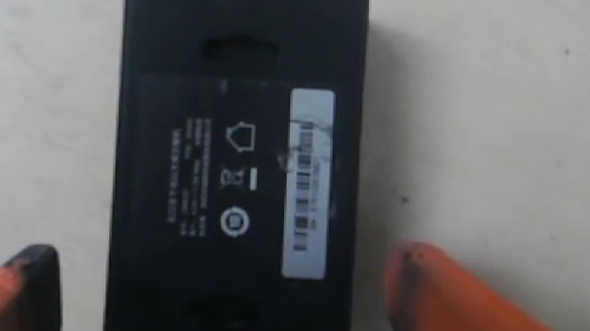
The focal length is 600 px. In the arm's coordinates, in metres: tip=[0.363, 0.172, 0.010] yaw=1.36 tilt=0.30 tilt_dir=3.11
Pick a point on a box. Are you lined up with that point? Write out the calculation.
Box: pixel (236, 172)
Spot straight below the gripper: (234, 280)
Error right in the image ≈ 0.000 m
Error up in the image ≈ 0.023 m
Image right, in the arm's axes = (cos(yaw), sin(yaw)) = (cos(1.36), sin(1.36)) = (0.209, 0.978)
Image up, in the arm's axes = (-sin(yaw), cos(yaw)) = (-0.978, 0.209)
Move = error right × image right + error up × image up = 0.000 × (0.209, 0.978) + 0.023 × (-0.978, 0.209) = (-0.022, 0.005) m
Target = tip + move = (0.363, 0.172) + (-0.022, 0.005) = (0.341, 0.177) m
Distance to move = √((-0.022)² + 0.005²) = 0.023 m
Lined up (within 0.02 m)? 0.023 ≥ 0.02, so no
